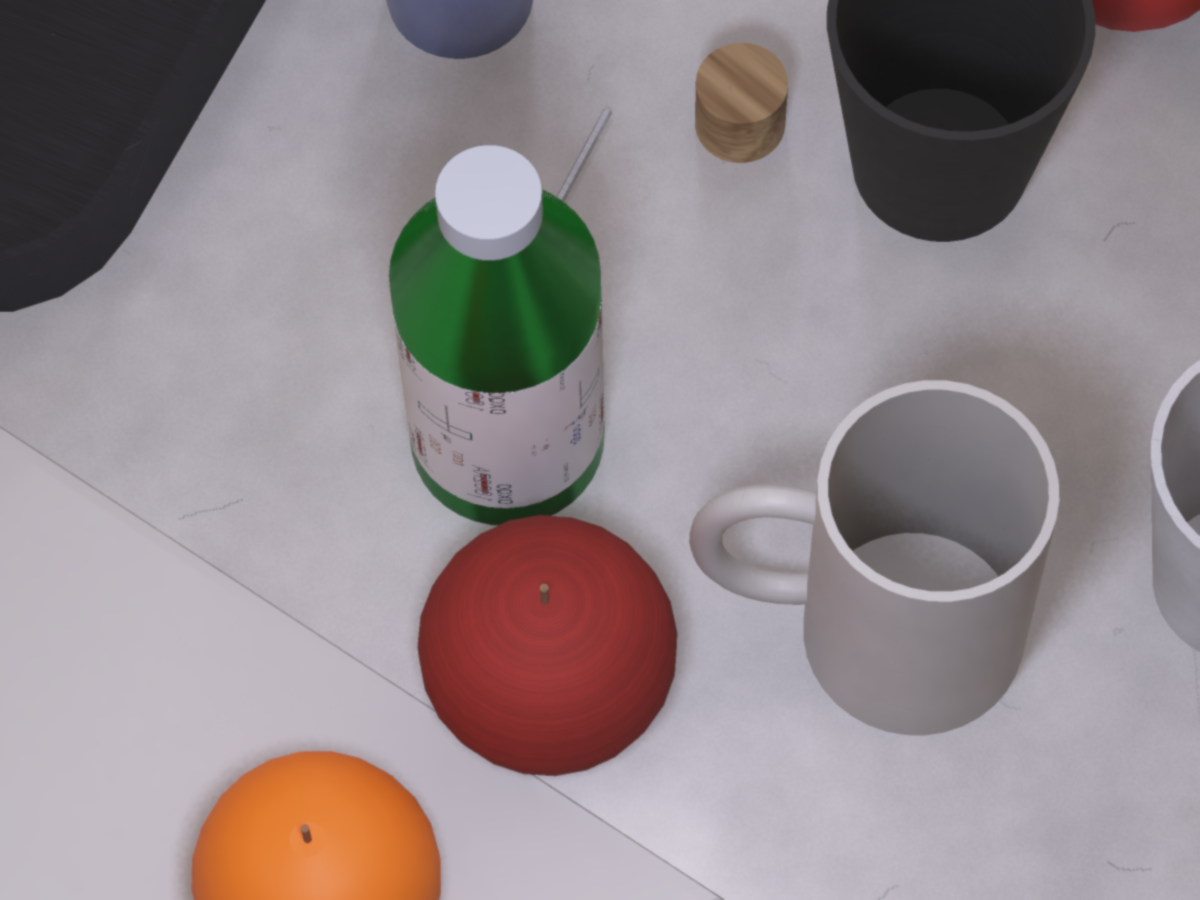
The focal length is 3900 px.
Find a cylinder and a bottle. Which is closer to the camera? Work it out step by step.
Cylinder: at (741, 102), depth ~ 127.2 cm
Bottle: at (499, 341), depth ~ 112.9 cm
Depths: 112.9 < 127.2
Closer to the camera: bottle
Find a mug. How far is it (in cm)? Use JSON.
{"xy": [916, 524], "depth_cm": 122.8}
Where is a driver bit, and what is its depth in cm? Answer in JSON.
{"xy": [584, 154], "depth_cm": 129.3}
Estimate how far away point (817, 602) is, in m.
1.172
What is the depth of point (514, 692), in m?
1.150
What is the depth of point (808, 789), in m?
1.204
